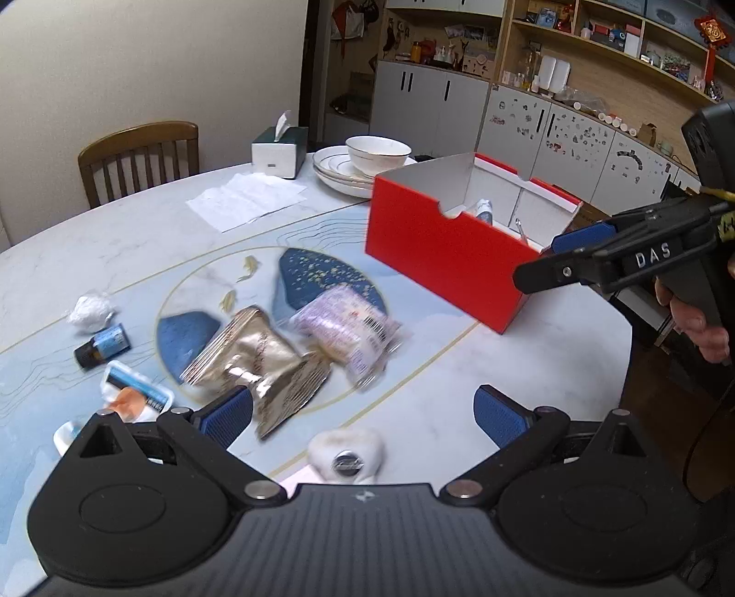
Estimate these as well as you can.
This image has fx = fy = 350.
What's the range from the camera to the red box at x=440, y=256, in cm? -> 37.7 centimetres
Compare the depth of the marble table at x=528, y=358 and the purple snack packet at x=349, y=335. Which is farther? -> the marble table
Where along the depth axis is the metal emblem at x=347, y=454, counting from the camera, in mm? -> 217 millimetres
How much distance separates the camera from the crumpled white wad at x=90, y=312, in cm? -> 27.8 centimetres
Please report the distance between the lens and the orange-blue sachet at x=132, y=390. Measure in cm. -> 23.5 centimetres
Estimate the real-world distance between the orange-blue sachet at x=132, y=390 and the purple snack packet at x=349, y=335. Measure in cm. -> 19.4 centimetres
